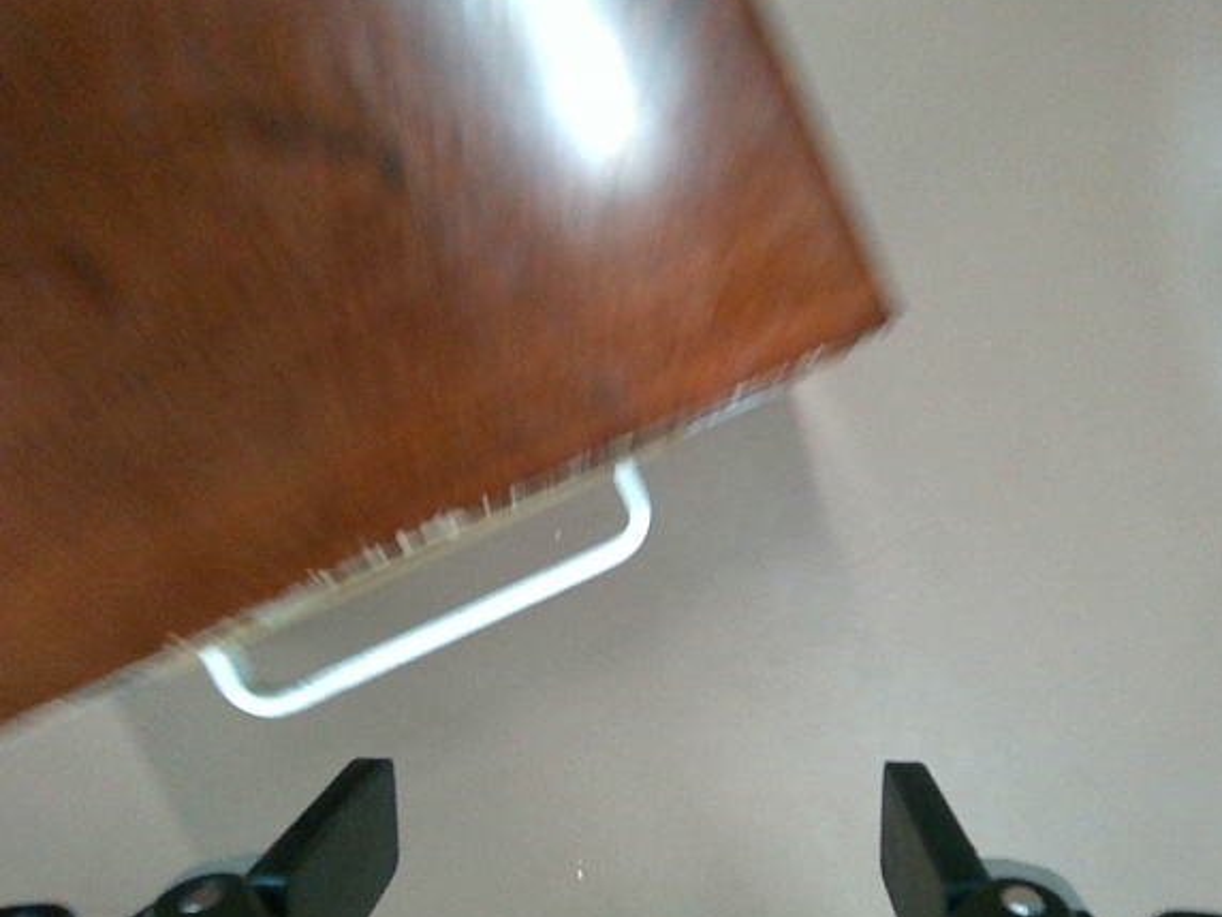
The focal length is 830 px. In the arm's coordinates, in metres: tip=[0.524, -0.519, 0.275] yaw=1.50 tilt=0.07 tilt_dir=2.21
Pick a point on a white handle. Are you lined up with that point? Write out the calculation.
White handle: at (605, 556)
Where the gripper would land: (643, 587)
Gap right in the image ≈ -0.020 m
Gap up in the image ≈ 0.017 m
Image right, in the arm's axes = (cos(yaw), sin(yaw)) = (cos(1.50), sin(1.50)) = (0.071, 0.997)
Image up, in the arm's axes = (-sin(yaw), cos(yaw)) = (-0.997, 0.071)
Move = gap right × image right + gap up × image up = -0.020 × (0.071, 0.997) + 0.017 × (-0.997, 0.071) = (-0.018, -0.019) m
New position = tip + move = (0.524, -0.519) + (-0.018, -0.019) = (0.506, -0.538) m
Distance to move = √((-0.018)² + (-0.019)²) = 0.026 m
Lined up (within 0.02 m)? 0.026 ≥ 0.02, so no
